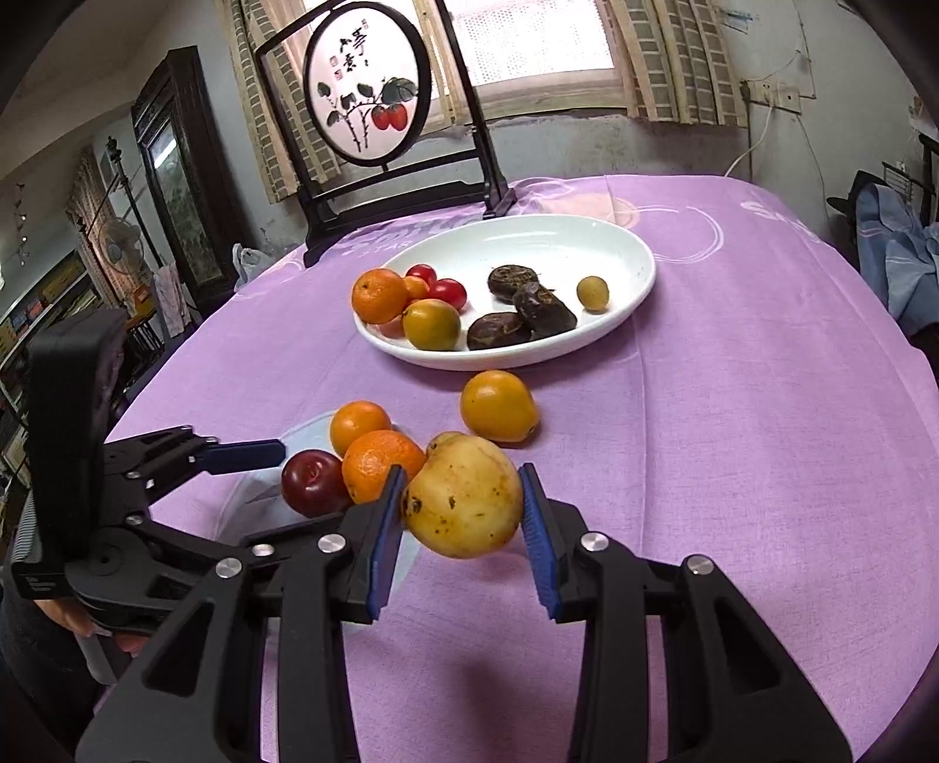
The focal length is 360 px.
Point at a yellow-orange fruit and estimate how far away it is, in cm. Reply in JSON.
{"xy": [497, 404], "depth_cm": 18.0}
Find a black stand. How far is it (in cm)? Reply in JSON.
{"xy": [367, 99], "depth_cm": 41.0}
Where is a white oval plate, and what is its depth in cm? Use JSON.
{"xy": [621, 247], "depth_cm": 29.5}
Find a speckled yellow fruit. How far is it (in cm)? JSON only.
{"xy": [463, 496], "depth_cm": 10.0}
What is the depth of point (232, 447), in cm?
17.9
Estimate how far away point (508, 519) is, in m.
0.102
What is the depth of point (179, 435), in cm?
16.5
